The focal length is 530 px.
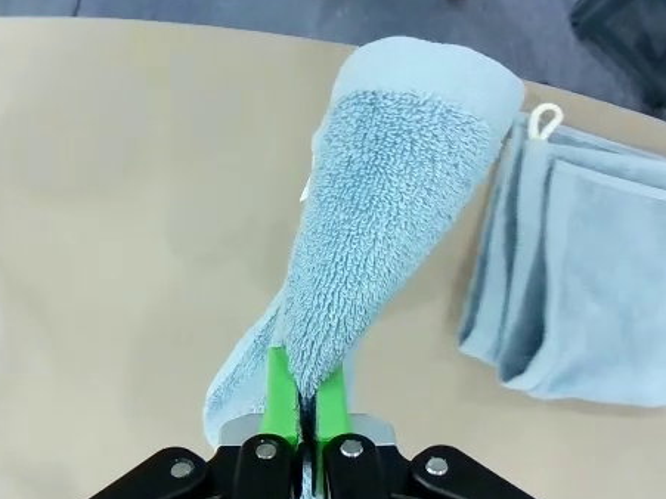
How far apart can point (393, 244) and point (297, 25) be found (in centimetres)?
128.8

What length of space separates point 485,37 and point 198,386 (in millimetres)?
1131

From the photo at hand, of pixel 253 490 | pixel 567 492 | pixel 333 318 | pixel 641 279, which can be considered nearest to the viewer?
pixel 253 490

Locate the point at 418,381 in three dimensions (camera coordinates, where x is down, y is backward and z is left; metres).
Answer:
(0.098, -0.386, -0.064)

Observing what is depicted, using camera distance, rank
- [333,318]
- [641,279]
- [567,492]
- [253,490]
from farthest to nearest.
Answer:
1. [567,492]
2. [641,279]
3. [333,318]
4. [253,490]

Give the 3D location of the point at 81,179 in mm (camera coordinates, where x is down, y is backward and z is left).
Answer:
(-60, -423, 215)

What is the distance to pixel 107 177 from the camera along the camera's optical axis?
1.376ft

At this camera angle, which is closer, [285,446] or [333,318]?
[285,446]

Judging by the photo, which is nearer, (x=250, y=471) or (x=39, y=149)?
(x=250, y=471)

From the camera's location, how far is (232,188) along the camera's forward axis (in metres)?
0.402

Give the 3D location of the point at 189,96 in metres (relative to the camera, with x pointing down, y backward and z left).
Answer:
(-0.122, -0.405, 0.113)

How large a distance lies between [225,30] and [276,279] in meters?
0.204

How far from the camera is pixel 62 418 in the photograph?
1.438ft

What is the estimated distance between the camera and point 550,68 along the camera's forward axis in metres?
1.194

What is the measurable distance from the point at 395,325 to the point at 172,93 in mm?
253

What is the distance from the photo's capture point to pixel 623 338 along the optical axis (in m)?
0.334

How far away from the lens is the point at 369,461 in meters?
0.101

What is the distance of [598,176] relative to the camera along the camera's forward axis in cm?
34.2

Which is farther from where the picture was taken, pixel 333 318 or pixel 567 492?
pixel 567 492

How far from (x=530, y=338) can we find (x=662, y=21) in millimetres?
913

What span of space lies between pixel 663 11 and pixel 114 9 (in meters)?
1.418

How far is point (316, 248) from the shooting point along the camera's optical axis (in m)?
0.138

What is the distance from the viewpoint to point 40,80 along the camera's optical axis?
0.427 m
